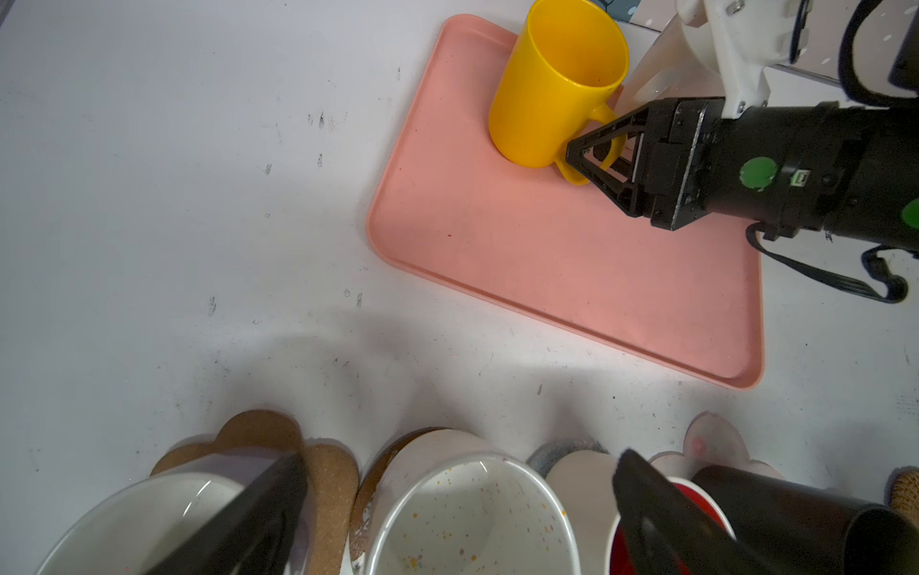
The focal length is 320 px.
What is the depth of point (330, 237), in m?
0.257
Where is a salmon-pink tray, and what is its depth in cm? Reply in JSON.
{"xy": [483, 224], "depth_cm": 28.6}
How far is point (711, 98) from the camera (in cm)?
17.9
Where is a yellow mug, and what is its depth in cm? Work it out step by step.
Pixel: (572, 39)
Edge pixels: (507, 64), (605, 101)
Apparent span = √((605 - 507)² + (101 - 64)²) = 105 px
True span ≈ 7.7 cm
Depth = focal length × true span / apparent span = 320 × 7.7 / 105 = 23.5 cm
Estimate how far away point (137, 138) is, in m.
0.244
